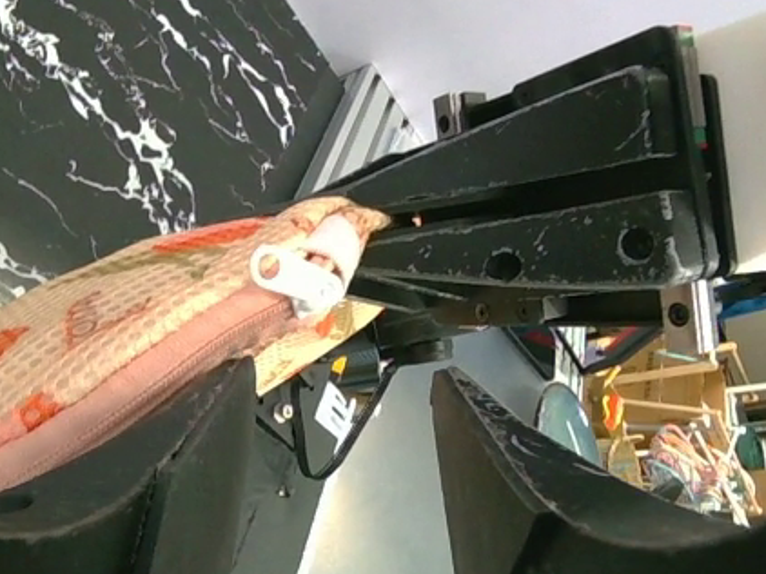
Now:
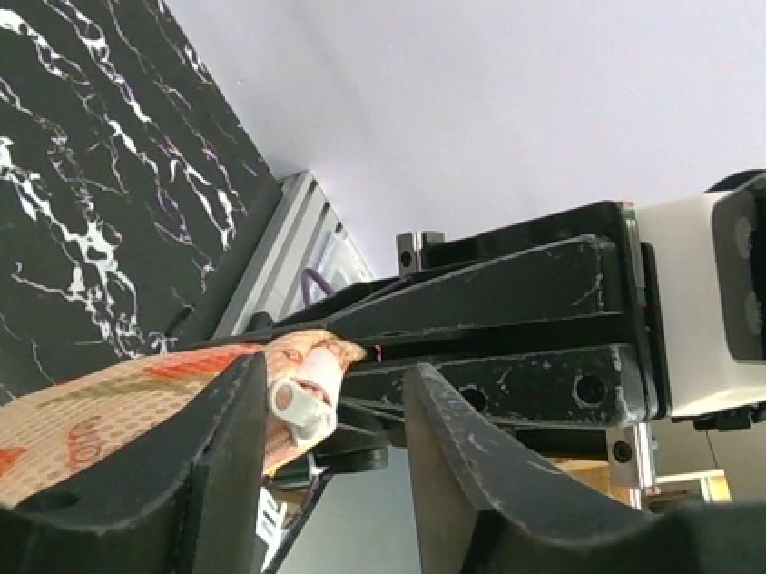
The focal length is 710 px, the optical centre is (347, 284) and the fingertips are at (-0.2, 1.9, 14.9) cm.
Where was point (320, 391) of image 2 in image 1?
[330, 260]
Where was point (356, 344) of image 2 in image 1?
[378, 211]
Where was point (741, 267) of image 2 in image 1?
out of view
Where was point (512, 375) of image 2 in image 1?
[550, 234]
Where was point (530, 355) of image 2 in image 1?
[570, 210]
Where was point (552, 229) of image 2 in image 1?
[595, 68]
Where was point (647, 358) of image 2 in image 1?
[705, 206]
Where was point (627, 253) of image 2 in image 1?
[681, 85]
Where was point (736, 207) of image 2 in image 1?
out of view
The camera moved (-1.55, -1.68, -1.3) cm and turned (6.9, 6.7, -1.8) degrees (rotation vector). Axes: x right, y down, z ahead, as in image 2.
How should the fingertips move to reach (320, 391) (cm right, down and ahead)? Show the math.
In image 1: (330, 260)
Lens distortion: small
With the camera's turn undone = (330, 260) rotated by (-6.9, -6.7, 1.8) degrees = (245, 344)
Parallax in x = 245 - 320 = -75 px
Pixels from centre = 245 - 347 = -102 px
Depth = (focal length * move right - pixels from centre * move ahead) / parallax = (710 * (-1.55) - (-102) * (-1.3)) / (-75) = (-1100.5 - 132.6) / (-75) = -1233.1 / (-75) = 16.4 cm
Right of the camera = (x - centre x) * depth / focal length = (320 - 347) * 16.4 / 710 = -0.6 cm
Down from the camera = (y - centre y) * depth / focal length = (391 - 284) * 16.4 / 710 = 2.5 cm
From the fingertips = (right, down, depth) - fingertips = (-0.6, 2.5, 16.4) - (-0.2, 1.9, 14.9) = (-0.4, 0.6, 1.5) cm
Between the fingers? maybe
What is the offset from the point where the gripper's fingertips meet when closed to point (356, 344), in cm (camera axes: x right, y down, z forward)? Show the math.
In image 1: (378, 211)
Lens distortion: small
With the camera's turn undone = (378, 211) rotated by (-6.9, -6.7, 1.8) degrees = (296, 296)
Parallax in x = 296 - 356 = -60 px
Pixels from centre = 296 - 347 = -51 px
Depth = (focal length * move right - pixels from centre * move ahead) / parallax = (710 * (-1.55) - (-51) * (-1.3)) / (-60) = (-1100.5 - 66.3) / (-60) = -1166.8 / (-60) = 19.4 cm
Right of the camera = (x - centre x) * depth / focal length = (356 - 347) * 19.4 / 710 = 0.2 cm
Down from the camera = (y - centre y) * depth / focal length = (344 - 284) * 19.4 / 710 = 1.6 cm
From the fingertips = (right, down, depth) - fingertips = (0.2, 1.6, 19.4) - (-0.2, 1.9, 14.9) = (0.4, -0.3, 4.5) cm
Between the fingers? no
